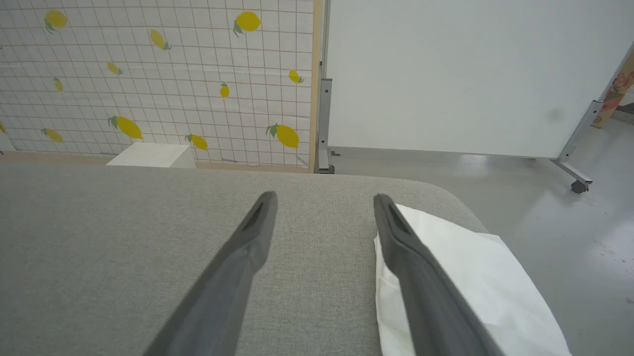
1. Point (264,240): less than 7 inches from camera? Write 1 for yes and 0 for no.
1
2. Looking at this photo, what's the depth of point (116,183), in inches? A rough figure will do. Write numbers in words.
fifteen inches
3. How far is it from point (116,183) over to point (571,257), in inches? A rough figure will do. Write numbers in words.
forty-eight inches
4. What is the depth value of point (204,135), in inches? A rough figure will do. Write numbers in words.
thirty-six inches
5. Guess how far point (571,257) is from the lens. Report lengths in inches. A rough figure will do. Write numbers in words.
thirty inches
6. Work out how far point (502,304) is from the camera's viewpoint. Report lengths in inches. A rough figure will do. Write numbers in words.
eight inches
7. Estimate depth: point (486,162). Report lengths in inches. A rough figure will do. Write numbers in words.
forty-nine inches
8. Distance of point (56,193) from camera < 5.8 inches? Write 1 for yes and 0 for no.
0
